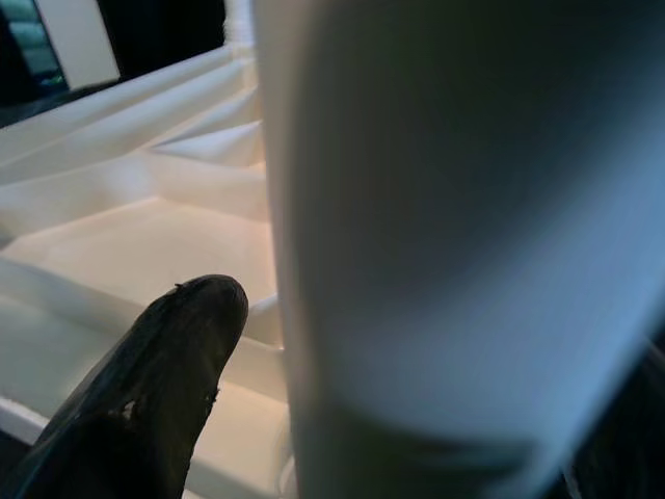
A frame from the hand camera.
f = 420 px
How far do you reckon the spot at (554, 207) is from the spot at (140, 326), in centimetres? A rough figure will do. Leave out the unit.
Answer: 7
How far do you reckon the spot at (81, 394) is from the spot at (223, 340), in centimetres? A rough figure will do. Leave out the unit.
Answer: 3
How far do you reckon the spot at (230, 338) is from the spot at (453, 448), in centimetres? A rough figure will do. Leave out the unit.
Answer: 5
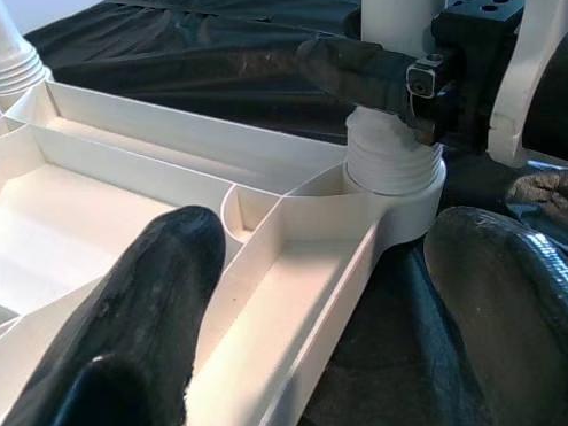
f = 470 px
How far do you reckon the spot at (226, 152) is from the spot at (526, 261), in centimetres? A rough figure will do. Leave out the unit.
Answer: 27
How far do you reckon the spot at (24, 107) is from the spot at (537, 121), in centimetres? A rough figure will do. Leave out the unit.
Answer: 38
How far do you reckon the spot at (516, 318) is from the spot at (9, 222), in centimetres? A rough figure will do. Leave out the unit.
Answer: 32
